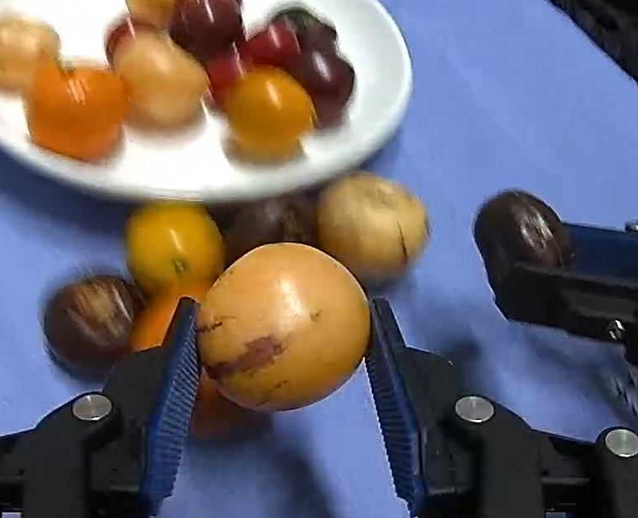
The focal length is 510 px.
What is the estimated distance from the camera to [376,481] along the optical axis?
6.82 inches

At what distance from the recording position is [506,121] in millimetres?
315

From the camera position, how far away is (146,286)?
0.564 feet

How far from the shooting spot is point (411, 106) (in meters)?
0.298

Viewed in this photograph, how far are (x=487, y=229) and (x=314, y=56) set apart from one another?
0.428 ft

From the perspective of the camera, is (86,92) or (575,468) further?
(86,92)

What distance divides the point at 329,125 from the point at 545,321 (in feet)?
0.512

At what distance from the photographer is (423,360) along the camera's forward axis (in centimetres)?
9.9

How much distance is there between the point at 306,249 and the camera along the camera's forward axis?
0.121m

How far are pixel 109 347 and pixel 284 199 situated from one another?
0.273 ft

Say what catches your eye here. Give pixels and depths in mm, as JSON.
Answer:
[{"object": "dark fruit", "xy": [521, 232], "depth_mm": 147}, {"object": "yellow-tan round fruit", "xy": [284, 323], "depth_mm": 104}, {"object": "white plate", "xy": [193, 168], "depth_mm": 223}]

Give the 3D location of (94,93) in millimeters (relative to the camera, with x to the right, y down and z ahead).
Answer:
(-91, -65, 186)

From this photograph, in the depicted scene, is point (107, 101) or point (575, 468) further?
point (107, 101)

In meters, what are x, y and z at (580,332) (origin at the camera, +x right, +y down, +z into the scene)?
(0.074, 0.023, 0.131)

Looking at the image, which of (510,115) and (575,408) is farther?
(510,115)

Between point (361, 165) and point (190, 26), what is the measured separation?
115 millimetres

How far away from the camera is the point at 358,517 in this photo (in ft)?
0.539

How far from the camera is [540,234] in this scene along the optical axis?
0.479 ft
